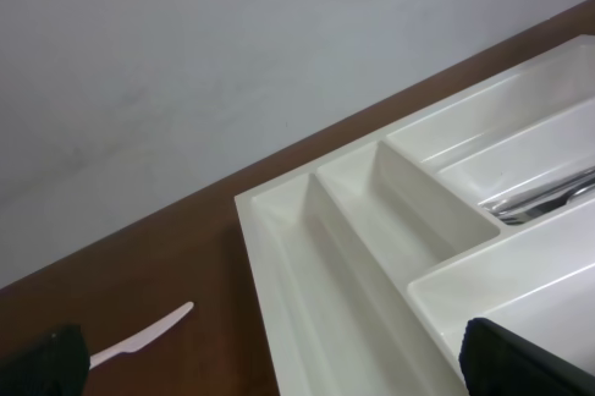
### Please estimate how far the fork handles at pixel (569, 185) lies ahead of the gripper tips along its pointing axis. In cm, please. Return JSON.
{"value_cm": 23.4}

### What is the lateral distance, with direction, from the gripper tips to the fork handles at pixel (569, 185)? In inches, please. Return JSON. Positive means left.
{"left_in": -9.7}

